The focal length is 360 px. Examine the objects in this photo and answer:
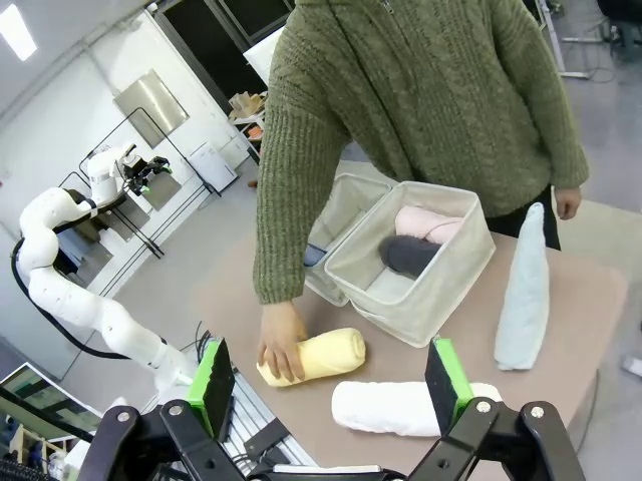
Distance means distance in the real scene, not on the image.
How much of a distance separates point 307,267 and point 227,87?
4.273m

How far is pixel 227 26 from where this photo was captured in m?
3.892

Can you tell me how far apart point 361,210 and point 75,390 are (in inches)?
152.03

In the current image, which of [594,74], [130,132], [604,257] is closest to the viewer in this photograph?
[604,257]

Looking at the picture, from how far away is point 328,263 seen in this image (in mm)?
739

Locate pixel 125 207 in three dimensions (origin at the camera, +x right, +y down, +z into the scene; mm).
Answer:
(-2325, -490, 3892)

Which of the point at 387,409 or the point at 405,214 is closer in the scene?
the point at 387,409

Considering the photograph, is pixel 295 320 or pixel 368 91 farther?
pixel 295 320

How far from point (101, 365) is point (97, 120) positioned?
8.967 ft

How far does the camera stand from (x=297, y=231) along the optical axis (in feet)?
2.241

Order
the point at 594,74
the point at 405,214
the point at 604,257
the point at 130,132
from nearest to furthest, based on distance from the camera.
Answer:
the point at 405,214
the point at 604,257
the point at 594,74
the point at 130,132

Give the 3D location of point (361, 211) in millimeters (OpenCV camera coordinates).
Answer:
(114, -106, 1026)

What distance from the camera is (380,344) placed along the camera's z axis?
71.5cm

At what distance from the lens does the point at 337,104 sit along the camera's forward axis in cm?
64.0

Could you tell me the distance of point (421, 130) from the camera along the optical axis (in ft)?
2.158

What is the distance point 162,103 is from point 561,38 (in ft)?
15.471

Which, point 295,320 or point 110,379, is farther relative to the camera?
point 110,379

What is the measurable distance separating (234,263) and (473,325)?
0.844 meters

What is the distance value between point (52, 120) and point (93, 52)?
934mm

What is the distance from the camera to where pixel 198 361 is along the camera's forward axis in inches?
45.86

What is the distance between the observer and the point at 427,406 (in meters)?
0.502

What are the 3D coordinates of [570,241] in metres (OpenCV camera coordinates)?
(1.251, -0.041, 1.537)

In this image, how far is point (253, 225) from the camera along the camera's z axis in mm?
3321
